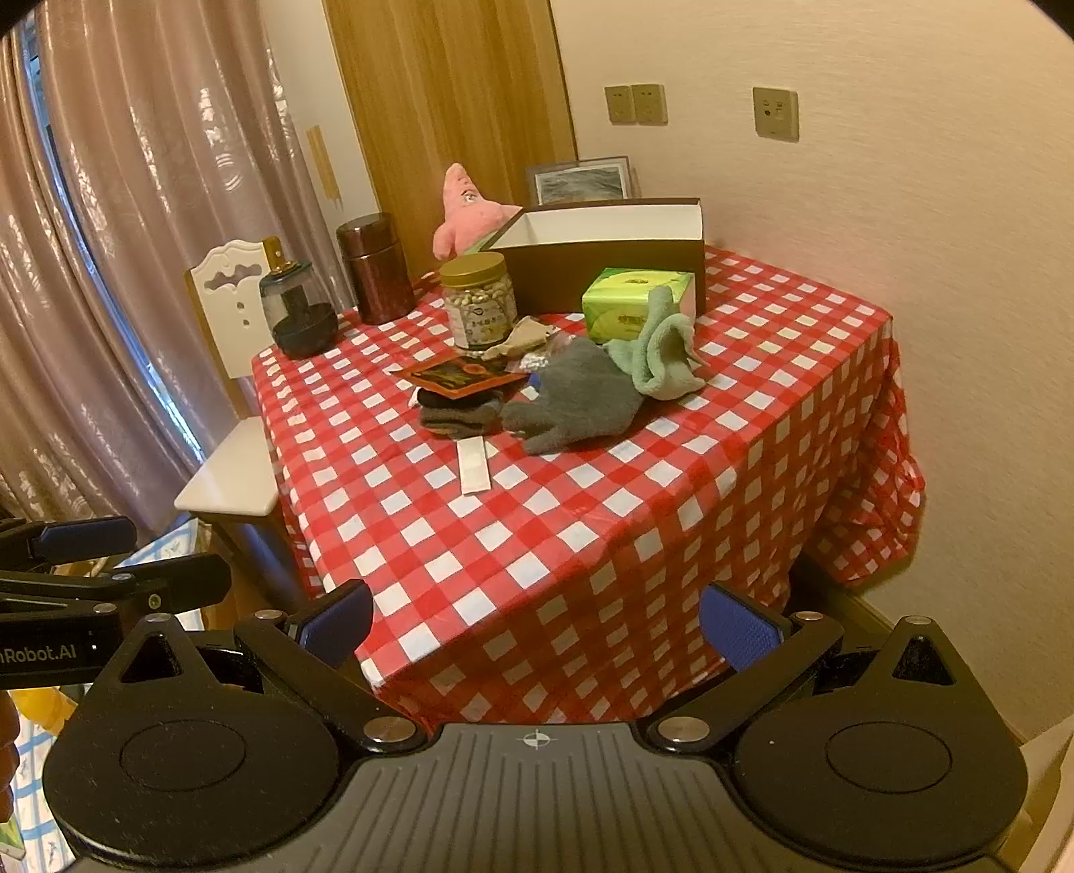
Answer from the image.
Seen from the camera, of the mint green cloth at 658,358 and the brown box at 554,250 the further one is the brown box.
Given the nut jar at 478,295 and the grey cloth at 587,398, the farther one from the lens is the nut jar.
